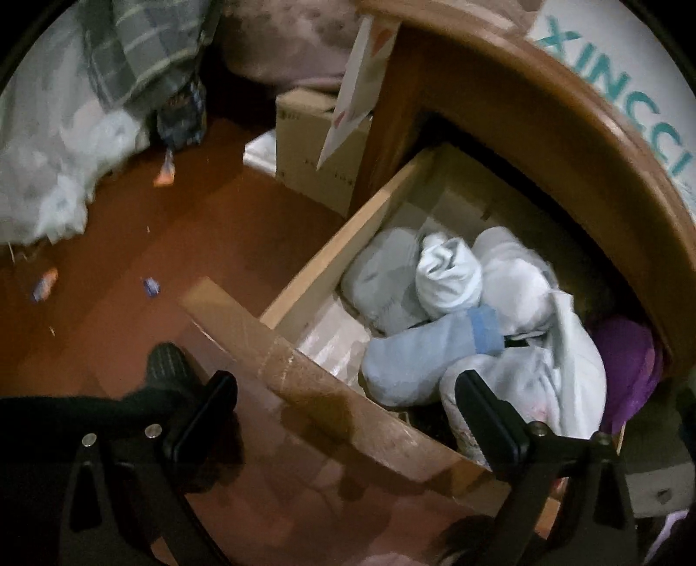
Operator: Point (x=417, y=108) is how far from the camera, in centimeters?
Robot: ~16.5 cm
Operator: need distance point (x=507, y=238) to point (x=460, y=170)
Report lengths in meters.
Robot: ~0.137 m
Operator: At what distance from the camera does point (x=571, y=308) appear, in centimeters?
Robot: ~13.2 cm
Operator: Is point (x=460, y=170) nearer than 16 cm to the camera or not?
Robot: No
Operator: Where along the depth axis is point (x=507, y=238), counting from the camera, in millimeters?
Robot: ~189 mm
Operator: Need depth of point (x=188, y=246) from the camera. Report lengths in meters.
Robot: ~0.515 m
